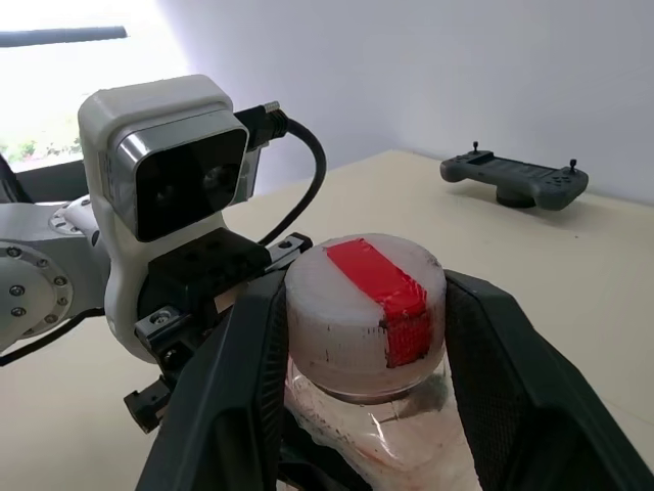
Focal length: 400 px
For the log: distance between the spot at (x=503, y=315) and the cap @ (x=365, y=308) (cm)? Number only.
2.6

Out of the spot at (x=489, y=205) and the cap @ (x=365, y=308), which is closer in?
cap @ (x=365, y=308)

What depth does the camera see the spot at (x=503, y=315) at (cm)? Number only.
7.2

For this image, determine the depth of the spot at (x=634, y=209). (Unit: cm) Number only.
53.0

